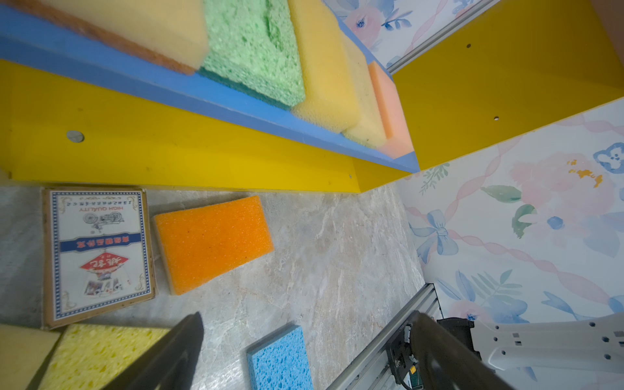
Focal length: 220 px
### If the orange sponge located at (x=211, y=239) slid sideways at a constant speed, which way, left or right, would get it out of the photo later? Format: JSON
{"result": "right"}

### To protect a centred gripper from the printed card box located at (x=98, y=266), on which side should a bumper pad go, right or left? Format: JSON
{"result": "left"}

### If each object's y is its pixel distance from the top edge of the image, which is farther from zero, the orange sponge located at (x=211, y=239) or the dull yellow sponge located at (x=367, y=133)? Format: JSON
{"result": "the orange sponge"}

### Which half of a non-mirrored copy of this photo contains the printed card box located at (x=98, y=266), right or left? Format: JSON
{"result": "left"}

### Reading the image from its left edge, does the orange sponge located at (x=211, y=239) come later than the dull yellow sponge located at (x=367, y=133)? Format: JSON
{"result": "no"}

